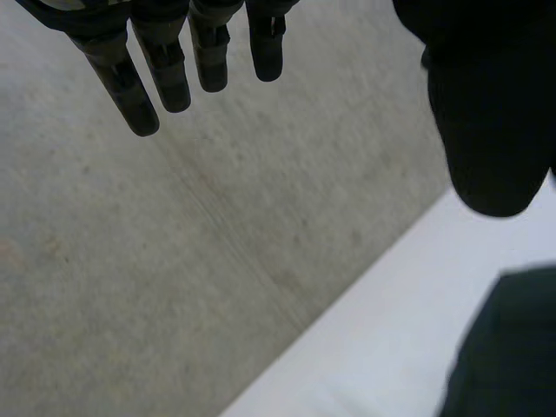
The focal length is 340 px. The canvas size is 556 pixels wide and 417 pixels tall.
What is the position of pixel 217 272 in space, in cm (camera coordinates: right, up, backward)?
(-11.5, -11.4, -64.0)

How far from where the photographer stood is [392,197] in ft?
2.574

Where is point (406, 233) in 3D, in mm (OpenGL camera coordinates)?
(289, -50, -774)

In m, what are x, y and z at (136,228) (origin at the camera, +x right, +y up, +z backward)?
(-0.254, -0.031, -0.608)

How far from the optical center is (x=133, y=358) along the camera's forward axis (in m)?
0.574

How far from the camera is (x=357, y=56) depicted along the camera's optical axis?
0.817 m

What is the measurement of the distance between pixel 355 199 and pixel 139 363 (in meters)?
0.528

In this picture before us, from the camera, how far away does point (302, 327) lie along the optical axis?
26.48 inches

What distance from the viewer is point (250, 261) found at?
2.171 feet

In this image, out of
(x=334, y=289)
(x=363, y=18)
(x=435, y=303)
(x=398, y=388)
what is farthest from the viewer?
(x=363, y=18)

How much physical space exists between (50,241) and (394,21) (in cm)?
92.4

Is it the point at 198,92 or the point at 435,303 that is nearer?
the point at 435,303

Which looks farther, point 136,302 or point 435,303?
point 136,302

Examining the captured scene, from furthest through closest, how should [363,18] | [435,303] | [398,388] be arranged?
[363,18] > [435,303] > [398,388]

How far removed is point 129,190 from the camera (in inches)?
24.19

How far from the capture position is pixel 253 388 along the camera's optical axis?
0.604m

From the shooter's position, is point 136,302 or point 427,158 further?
point 427,158

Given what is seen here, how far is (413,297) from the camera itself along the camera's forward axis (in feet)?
1.649

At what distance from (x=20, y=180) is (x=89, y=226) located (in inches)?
5.19

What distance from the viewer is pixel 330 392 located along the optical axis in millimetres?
439

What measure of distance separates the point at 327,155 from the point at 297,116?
0.108 m

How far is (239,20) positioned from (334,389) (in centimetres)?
72.9

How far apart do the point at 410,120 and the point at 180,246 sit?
61.8 centimetres
